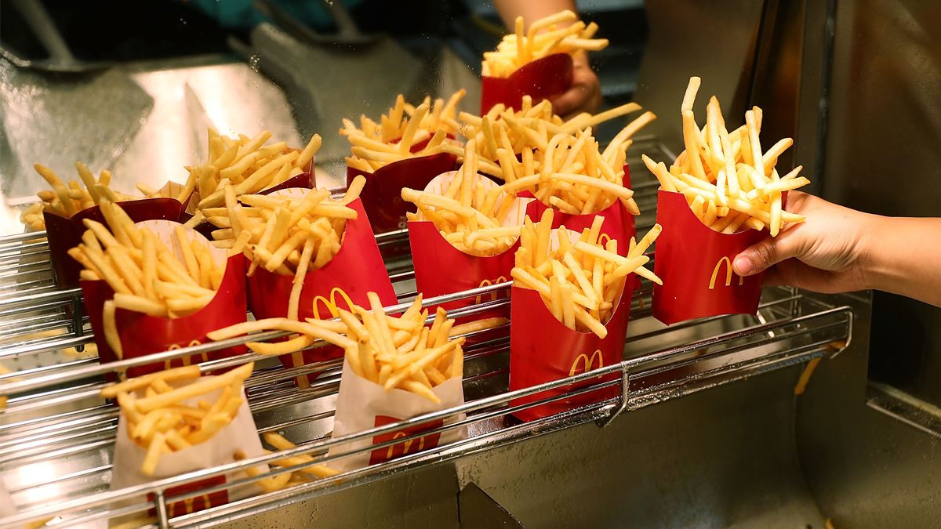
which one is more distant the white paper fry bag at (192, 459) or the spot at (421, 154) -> the spot at (421, 154)
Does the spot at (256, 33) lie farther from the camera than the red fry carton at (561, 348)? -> yep
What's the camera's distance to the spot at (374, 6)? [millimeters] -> approximately 1197 mm
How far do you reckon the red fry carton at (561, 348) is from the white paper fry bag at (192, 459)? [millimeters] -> approximately 303 mm
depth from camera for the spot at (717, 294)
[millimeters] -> approximately 1072 mm
